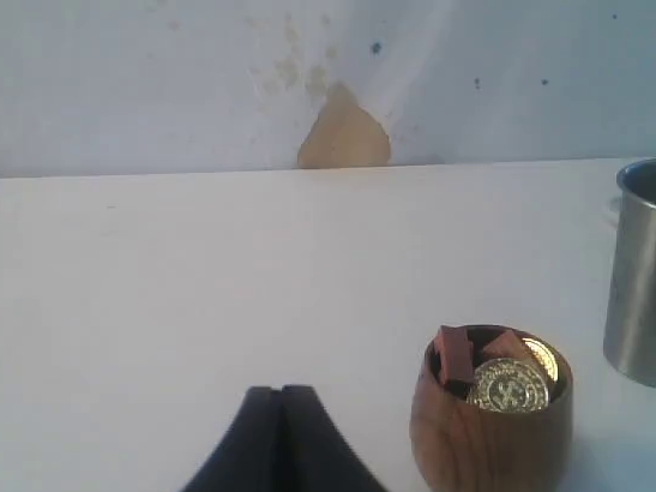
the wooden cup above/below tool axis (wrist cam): Down: 4.1 inches.
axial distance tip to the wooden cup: 4.4 inches.
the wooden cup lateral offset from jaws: Right: 3.8 inches.
